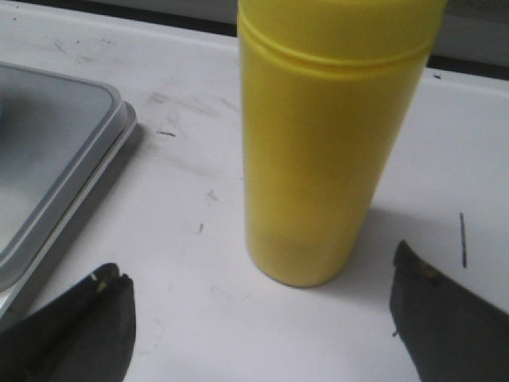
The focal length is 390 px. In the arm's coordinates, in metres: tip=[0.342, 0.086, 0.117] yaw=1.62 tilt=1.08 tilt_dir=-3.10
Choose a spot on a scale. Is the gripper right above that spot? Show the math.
Scale: pixel (66, 125)
Going straight down, the gripper lands at: (262, 381)
Gap right in the picture ≈ -0.119 m
Gap up in the picture ≈ 0.135 m
Picture right, in the arm's axes = (cos(yaw), sin(yaw)) = (cos(1.62), sin(1.62)) = (-0.049, 0.999)
Picture up, in the arm's axes = (-sin(yaw), cos(yaw)) = (-0.999, -0.049)
Move = gap right · picture right + gap up · picture up = -0.119 · (-0.049, 0.999) + 0.135 · (-0.999, -0.049) = (-0.129, -0.125) m
Goal = tip + move = (0.342, 0.086) + (-0.129, -0.125) = (0.213, -0.039) m
Distance to move = √((-0.129)² + (-0.125)²) = 0.180 m
Lined up (within 0.02 m)? 0.180 ≥ 0.02, so no
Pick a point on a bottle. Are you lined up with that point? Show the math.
Bottle: pixel (331, 68)
Going straight down, the gripper lands at: (262, 381)
Gap right in the picture ≈ 0.021 m
Gap up in the picture ≈ 0.043 m
Picture right, in the arm's axes = (cos(yaw), sin(yaw)) = (cos(1.62), sin(1.62)) = (-0.049, 0.999)
Picture up, in the arm's axes = (-sin(yaw), cos(yaw)) = (-0.999, -0.049)
Move = gap right · picture right + gap up · picture up = 0.021 · (-0.049, 0.999) + 0.043 · (-0.999, -0.049) = (-0.044, 0.019) m
Goal = tip + move = (0.342, 0.086) + (-0.044, 0.019) = (0.298, 0.105) m
Distance to move = √((-0.044)² + 0.019²) = 0.048 m
Lined up (within 0.02 m)? 0.048 ≥ 0.02, so no
